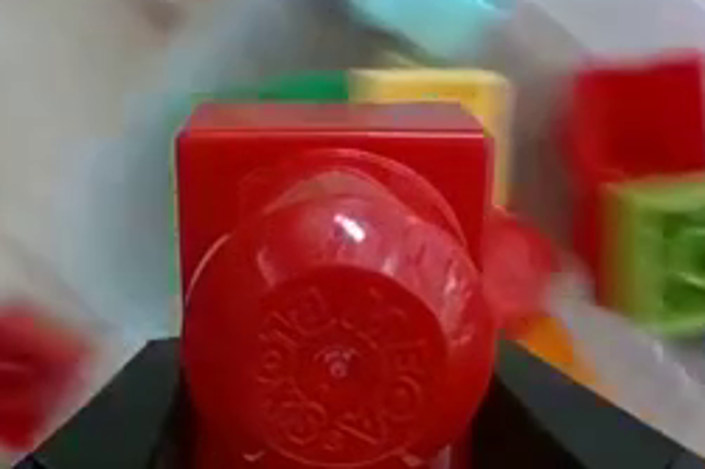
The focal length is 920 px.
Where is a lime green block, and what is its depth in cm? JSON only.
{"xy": [692, 223], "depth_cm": 21.2}
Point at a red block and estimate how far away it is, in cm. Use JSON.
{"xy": [636, 122], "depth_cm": 23.0}
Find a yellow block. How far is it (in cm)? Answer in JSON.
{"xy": [487, 88], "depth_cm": 21.8}
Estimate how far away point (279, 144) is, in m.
0.09
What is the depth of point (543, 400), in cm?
8.5
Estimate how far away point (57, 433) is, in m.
0.08
